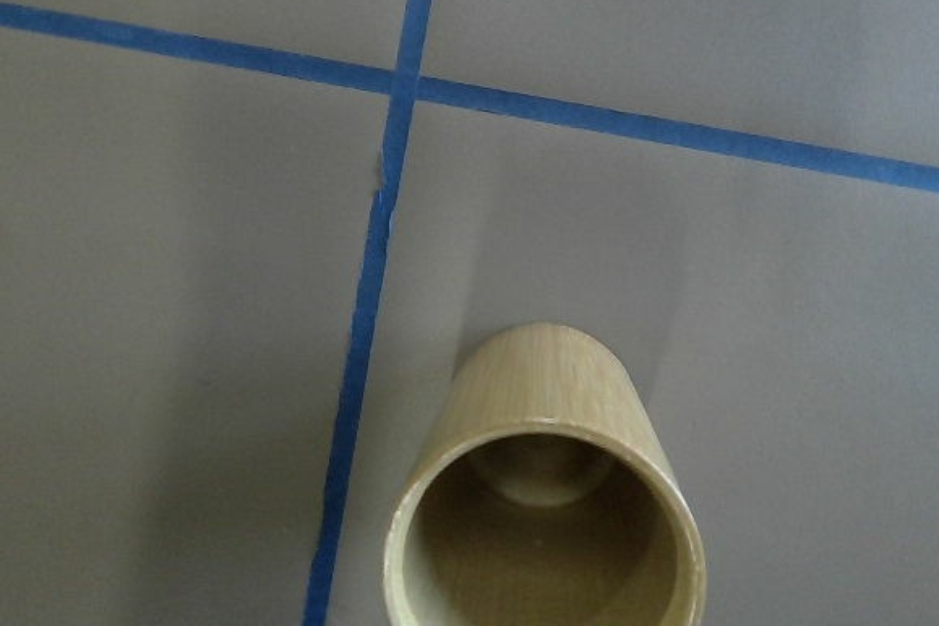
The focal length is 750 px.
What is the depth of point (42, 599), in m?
0.325
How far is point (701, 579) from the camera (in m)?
0.193
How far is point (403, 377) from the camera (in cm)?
31.7
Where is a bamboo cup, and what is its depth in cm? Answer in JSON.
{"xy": [542, 513], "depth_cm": 30.4}
